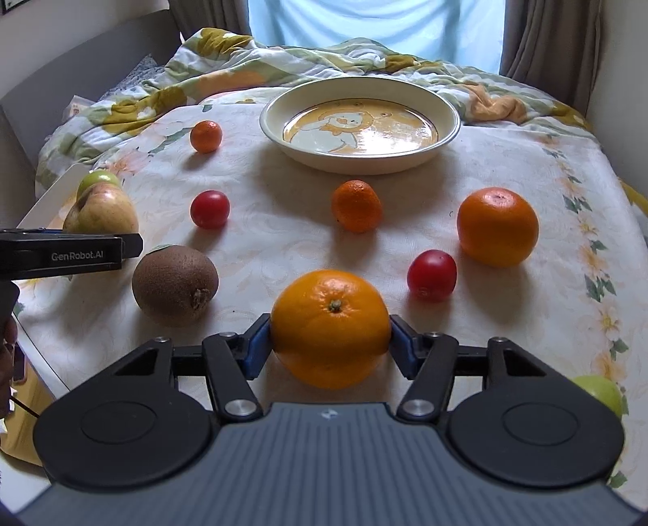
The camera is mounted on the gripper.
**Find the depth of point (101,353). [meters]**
0.159 m.

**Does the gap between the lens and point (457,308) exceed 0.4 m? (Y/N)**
N.

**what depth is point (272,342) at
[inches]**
4.8 in.

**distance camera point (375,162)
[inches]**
8.6 in.

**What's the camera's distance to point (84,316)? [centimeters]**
17.9 cm.

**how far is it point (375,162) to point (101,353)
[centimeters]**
24.7 cm.

